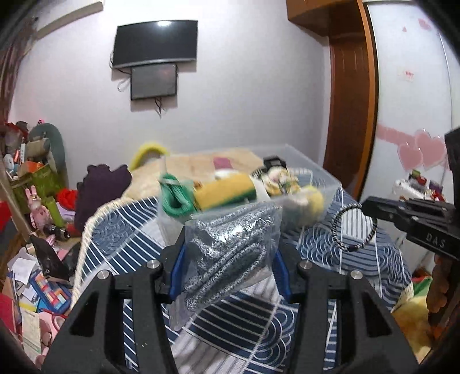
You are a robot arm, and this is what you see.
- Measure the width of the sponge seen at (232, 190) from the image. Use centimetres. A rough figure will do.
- I'd put it at 3 centimetres.
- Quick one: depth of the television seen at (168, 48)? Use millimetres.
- It's about 1060 millimetres away.
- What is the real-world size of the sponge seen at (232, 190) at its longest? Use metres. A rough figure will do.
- About 0.07 metres.
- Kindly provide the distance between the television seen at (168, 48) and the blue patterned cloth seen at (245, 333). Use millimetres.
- Roughly 1660 millimetres.
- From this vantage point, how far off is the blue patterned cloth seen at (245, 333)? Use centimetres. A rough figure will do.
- 13 centimetres from the camera.
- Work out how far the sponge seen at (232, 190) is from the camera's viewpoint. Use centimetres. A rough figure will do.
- I'd estimate 19 centimetres.
